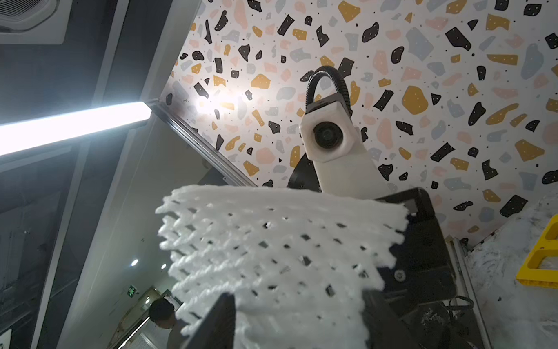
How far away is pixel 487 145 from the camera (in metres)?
0.590

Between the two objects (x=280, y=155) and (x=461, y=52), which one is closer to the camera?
(x=461, y=52)

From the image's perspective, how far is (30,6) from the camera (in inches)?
57.22

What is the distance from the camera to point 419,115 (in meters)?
0.632

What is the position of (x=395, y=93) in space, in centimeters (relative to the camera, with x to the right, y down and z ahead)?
(28.7, -18.7, 63.8)

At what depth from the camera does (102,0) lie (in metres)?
1.768

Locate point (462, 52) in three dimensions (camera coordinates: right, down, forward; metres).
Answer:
(0.403, -0.249, 0.554)

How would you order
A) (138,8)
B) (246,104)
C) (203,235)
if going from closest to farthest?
(203,235)
(246,104)
(138,8)

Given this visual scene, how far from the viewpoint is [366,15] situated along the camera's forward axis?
0.609 metres

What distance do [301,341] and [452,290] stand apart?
0.453 ft

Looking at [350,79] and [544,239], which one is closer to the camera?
[544,239]

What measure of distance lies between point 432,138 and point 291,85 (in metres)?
0.383

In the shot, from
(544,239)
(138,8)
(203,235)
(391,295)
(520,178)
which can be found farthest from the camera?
(138,8)

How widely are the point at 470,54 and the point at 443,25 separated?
0.083 meters

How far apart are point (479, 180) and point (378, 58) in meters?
0.360

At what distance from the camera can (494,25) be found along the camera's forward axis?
514mm

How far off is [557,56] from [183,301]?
748 millimetres

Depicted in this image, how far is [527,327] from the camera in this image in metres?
0.401

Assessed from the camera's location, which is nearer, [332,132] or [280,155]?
[332,132]

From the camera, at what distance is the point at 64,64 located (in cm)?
186.5

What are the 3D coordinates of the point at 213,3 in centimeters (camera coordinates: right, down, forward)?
(-18.3, -45.4, 75.8)

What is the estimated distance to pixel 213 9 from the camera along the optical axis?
76.3 cm

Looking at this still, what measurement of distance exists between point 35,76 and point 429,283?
235.8 centimetres
